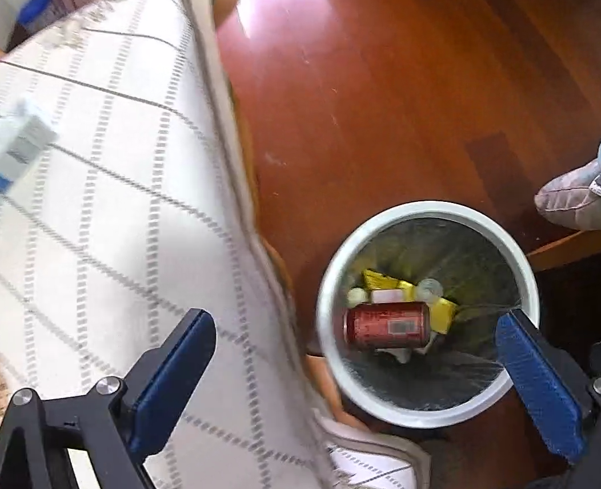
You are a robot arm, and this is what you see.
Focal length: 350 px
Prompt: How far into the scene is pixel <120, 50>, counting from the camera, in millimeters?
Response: 234 millimeters

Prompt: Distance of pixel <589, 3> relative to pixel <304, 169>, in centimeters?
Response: 131.5 centimeters

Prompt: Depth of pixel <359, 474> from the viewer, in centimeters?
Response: 26.2 centimeters

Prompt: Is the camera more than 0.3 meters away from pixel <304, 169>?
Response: yep

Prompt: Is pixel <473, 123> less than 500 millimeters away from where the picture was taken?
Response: nope

